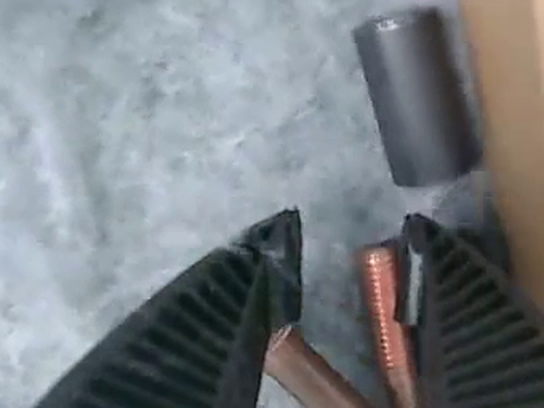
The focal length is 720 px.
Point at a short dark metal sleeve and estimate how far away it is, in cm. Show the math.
Position in the image: (412, 96)
Opposite edges: (396, 11), (443, 182)
Size in pixels = √((443 - 396)² + (182 - 11)²) = 177 px
Real size ≈ 3.8 cm
Distance = focal length · real size / size in pixels = 720 · 3.8 / 177 = 15.5 cm
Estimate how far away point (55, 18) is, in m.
0.143
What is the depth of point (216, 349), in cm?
9.6
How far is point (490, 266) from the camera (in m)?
0.113
